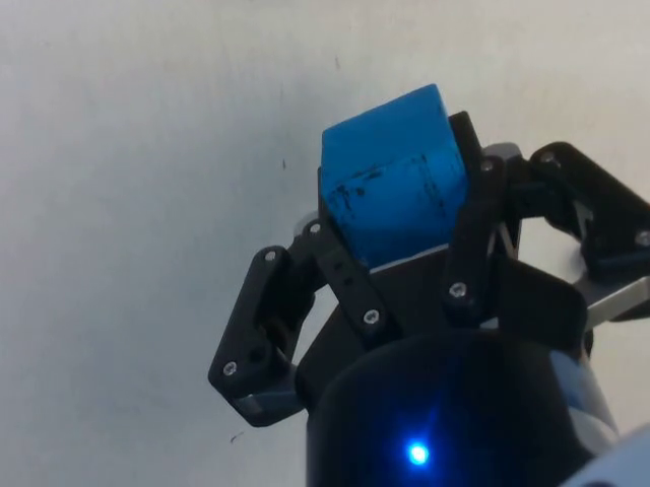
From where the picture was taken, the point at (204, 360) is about 18.3 in away.
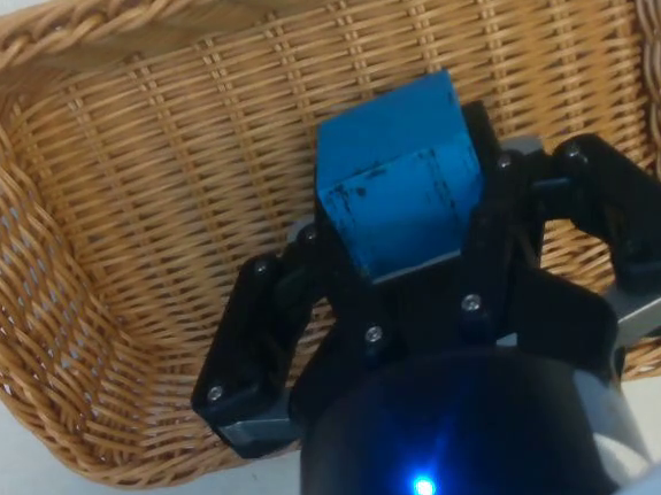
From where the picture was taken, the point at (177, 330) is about 12.4 in away.
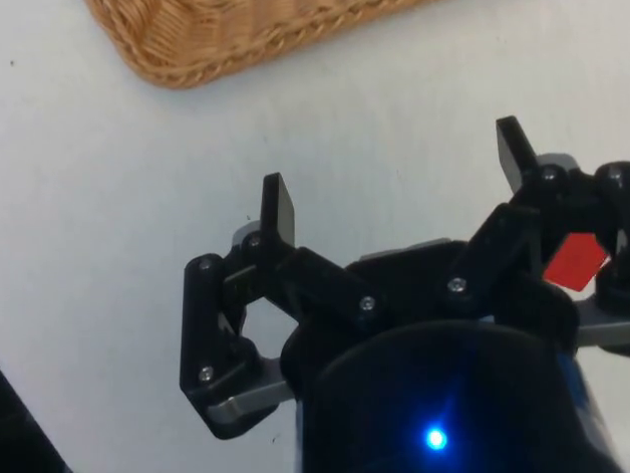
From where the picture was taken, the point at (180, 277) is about 20.8 in away.
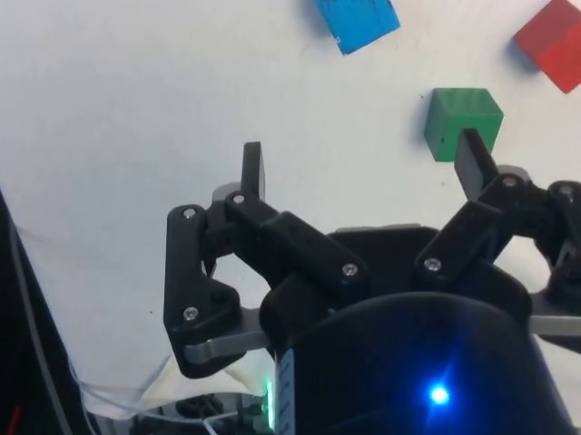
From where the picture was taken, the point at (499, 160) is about 22.3 in away.
